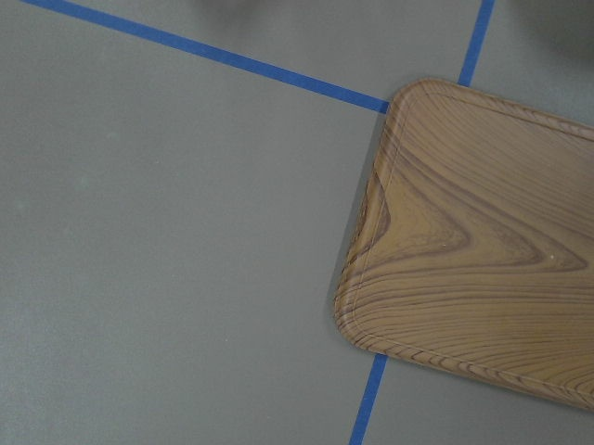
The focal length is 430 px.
The range from the camera to the spot at (159, 224) is 32.6cm.
The spot at (497, 273) lies at roughly 32.6cm from the camera.
In this image, the depth of the spot at (51, 69) is roughly 32.2cm.
A straight line from the spot at (497, 273) to the spot at (3, 354) would be 37.5cm long.
Measured from the camera, the spot at (381, 48) is 33.3cm away.
As far as I can tell, the spot at (448, 66) is 33.6cm from the camera.
The distance between the lens and the spot at (3, 354) is 32.0cm.
